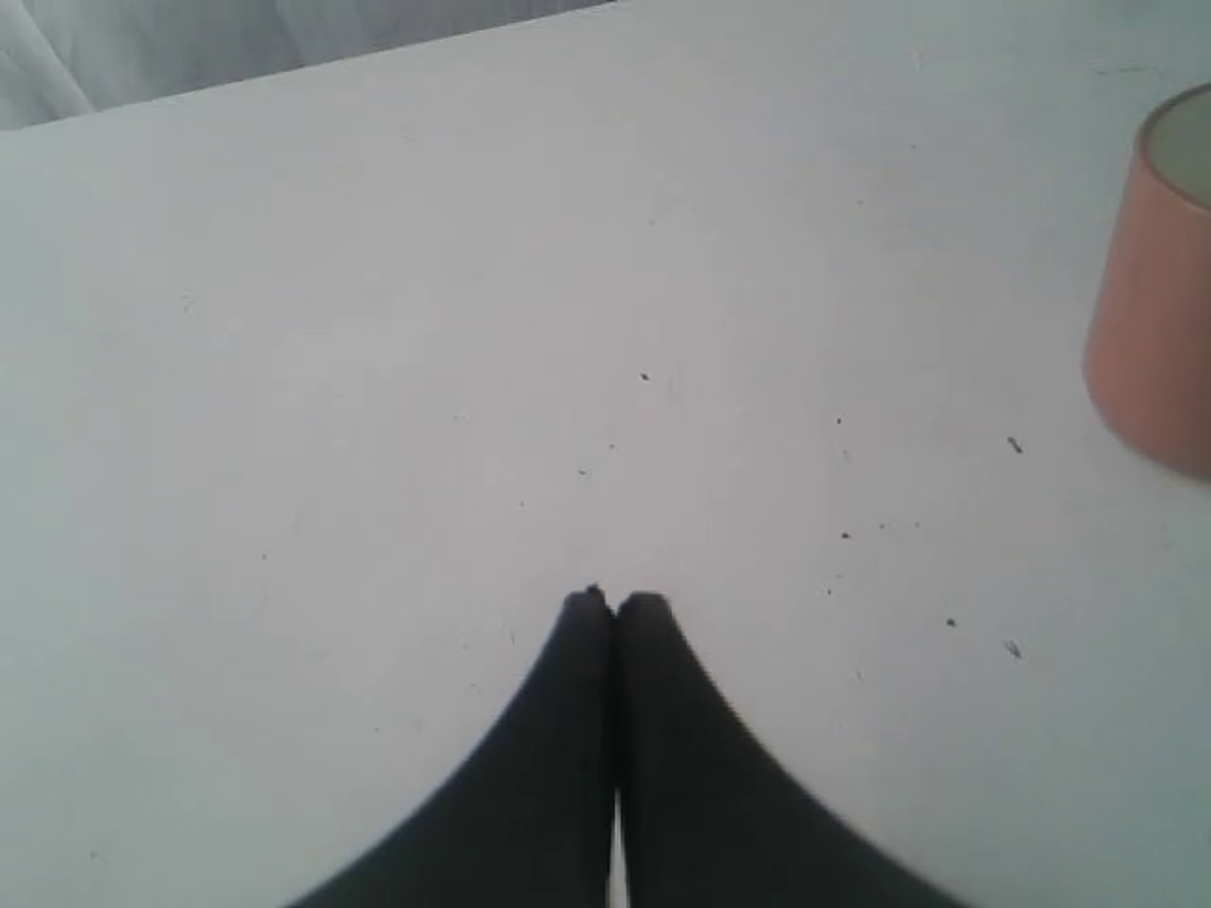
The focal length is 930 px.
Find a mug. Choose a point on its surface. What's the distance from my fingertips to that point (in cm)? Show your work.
Where the fingertips would meet: at (615, 660), depth ≈ 12.0 cm
Mug: at (1158, 350), depth ≈ 25.3 cm
Ahead = object depth - fingertip depth = 25.3 - 12.0 = 13.3 cm
Right of the fingertips ≈ 14.8 cm
Down from the fingertips ≈ -4.8 cm
Distance = sqrt(ahead^2 + right^2 + down^2) = sqrt(13.3^2 + 14.8^2 + (-4.8)^2) = 20.5 cm
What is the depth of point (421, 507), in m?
0.327
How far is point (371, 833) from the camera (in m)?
0.242
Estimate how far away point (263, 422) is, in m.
0.384
